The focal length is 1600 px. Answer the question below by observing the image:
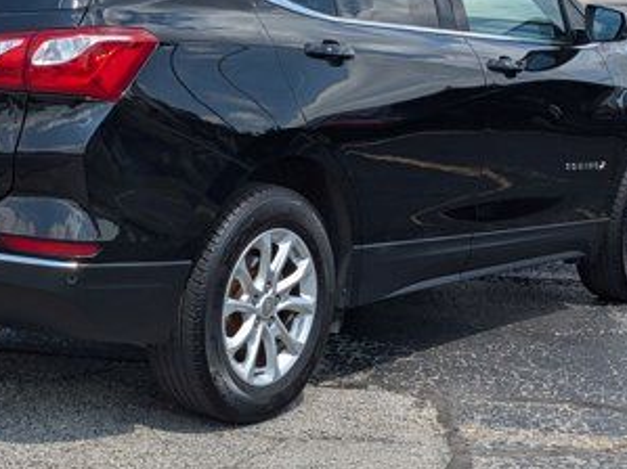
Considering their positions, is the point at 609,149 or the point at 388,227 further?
the point at 609,149

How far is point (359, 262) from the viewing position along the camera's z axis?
5554mm

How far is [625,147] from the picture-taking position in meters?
7.05

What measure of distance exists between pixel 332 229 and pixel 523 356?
1.22m

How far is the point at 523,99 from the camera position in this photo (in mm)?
6297

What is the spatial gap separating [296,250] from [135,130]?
2.80ft

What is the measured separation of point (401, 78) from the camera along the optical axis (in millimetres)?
5595

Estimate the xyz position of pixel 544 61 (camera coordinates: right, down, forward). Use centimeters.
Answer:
(93, -70, 649)

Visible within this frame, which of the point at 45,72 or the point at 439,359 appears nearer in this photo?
the point at 45,72

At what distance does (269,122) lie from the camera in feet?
16.3

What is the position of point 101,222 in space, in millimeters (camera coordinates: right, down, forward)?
(-607, -32, 4575)

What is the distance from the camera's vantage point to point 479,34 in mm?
6128

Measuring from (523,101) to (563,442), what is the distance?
1.61 meters

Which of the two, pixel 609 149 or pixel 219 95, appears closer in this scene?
pixel 219 95

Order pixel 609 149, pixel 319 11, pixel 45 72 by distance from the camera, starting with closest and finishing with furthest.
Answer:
pixel 45 72, pixel 319 11, pixel 609 149

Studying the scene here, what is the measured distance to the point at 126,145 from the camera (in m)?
4.58

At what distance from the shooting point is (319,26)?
5310 mm

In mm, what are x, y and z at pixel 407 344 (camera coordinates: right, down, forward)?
(370, 433, 6385)

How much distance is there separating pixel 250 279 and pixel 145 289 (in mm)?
477

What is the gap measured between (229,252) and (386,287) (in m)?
0.97

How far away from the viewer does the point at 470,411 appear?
5.49 meters

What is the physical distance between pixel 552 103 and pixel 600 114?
0.42 metres

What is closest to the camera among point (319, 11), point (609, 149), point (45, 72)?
point (45, 72)
